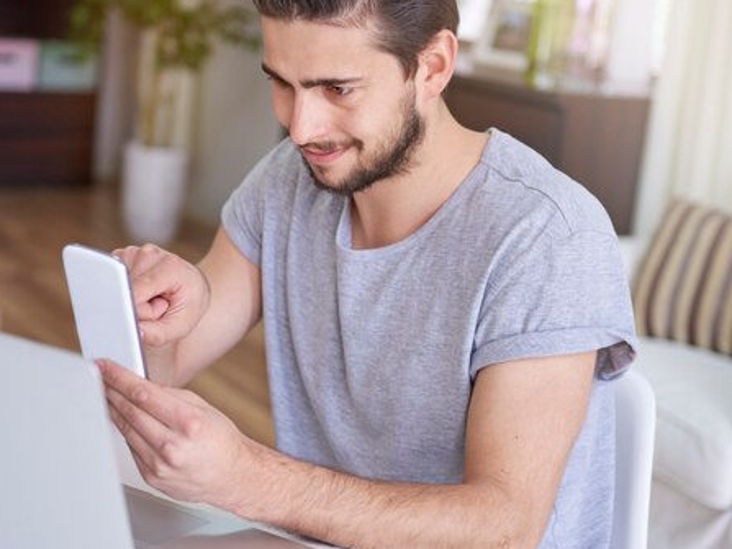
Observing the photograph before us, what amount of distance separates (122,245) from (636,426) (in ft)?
13.1

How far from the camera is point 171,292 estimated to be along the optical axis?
1.59 meters

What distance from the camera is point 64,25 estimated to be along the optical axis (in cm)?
605

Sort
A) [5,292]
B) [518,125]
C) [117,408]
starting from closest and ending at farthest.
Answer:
[117,408] < [518,125] < [5,292]

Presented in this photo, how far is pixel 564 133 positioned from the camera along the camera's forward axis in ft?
11.6

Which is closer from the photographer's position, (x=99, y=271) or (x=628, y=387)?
(x=99, y=271)

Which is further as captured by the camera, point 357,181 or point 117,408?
point 357,181

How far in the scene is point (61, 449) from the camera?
940 millimetres

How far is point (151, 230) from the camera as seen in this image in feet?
17.5

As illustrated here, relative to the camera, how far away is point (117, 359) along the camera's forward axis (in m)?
1.19

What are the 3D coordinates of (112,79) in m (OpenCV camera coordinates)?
(-1.09, -0.84, 6.26)

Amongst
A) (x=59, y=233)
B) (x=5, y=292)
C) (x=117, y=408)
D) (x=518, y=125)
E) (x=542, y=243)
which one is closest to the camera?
(x=117, y=408)

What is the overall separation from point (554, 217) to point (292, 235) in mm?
343

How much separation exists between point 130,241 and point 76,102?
102 cm

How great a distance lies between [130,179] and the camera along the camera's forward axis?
5340 mm

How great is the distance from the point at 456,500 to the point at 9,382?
470 mm

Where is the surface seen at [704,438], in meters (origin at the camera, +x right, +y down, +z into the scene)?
(0.59, 0.29, 2.58)

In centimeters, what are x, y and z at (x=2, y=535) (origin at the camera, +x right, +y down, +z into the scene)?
(-26, 18, 103)

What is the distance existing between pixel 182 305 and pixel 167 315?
0.02 m

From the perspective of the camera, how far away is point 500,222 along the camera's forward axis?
1434mm

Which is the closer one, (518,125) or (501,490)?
(501,490)

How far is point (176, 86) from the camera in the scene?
574 cm

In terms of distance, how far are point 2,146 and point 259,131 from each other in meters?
1.20
